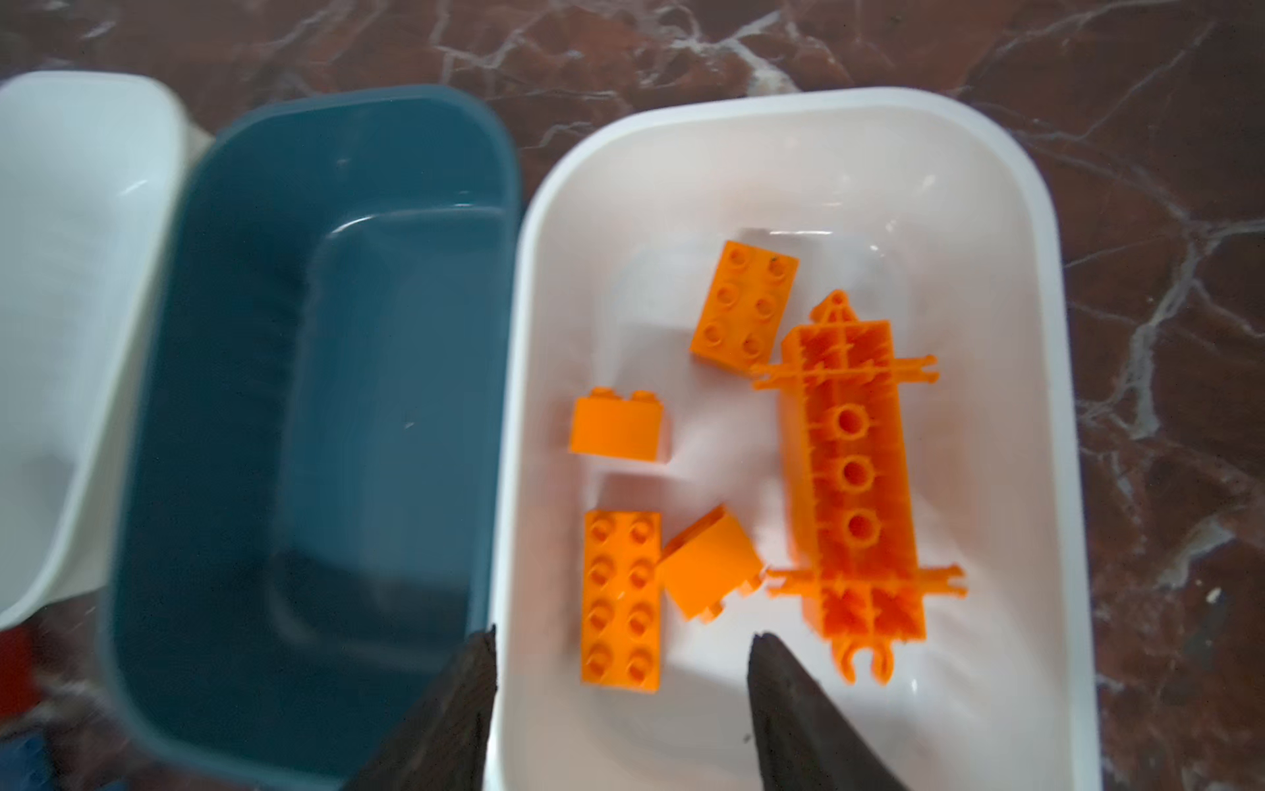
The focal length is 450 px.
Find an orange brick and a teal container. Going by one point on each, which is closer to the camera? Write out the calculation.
Orange brick: pixel (735, 336), depth ≈ 18.4 cm
Teal container: pixel (296, 597), depth ≈ 22.7 cm
Comparison: 18.4 < 22.7
Closer to the camera: orange brick
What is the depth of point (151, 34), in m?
0.315
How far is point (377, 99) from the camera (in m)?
0.182
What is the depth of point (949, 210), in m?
0.153
